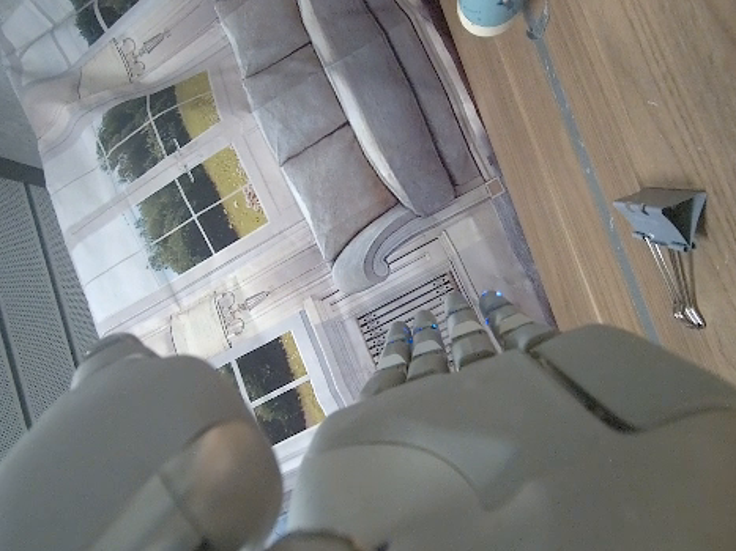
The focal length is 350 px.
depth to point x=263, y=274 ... 705 mm
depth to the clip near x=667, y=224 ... 228 mm
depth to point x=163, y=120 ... 715 mm
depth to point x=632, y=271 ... 324 mm
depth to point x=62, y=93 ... 797 mm
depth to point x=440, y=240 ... 646 mm
